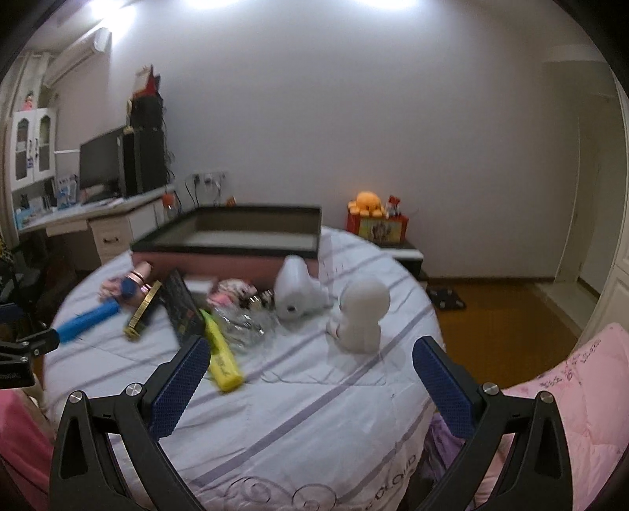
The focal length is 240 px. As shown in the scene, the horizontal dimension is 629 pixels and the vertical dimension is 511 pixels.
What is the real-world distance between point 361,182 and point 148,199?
3.922 feet

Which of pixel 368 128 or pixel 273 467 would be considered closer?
pixel 273 467

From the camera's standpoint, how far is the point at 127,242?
91.0 centimetres

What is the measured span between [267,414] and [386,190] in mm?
1450

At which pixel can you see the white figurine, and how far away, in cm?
[360,315], 19.1 cm

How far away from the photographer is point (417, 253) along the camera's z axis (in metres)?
1.204

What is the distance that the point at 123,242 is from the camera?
90.6 centimetres

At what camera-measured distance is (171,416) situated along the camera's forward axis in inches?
2.54

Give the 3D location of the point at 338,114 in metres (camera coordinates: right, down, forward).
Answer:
(0.163, -0.873, 1.165)

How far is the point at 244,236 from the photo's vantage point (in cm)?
45.6

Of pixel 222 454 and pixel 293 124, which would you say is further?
pixel 293 124

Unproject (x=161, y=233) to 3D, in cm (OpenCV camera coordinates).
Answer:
(-25.5, -6.2, 36.0)

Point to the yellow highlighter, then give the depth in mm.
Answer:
(222, 362), 175 mm

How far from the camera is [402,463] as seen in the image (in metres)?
0.117

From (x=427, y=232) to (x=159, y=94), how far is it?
2011mm

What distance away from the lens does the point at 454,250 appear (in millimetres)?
1568

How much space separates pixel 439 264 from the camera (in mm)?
1616

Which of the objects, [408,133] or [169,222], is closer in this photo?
[169,222]

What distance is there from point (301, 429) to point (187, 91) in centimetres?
164.8
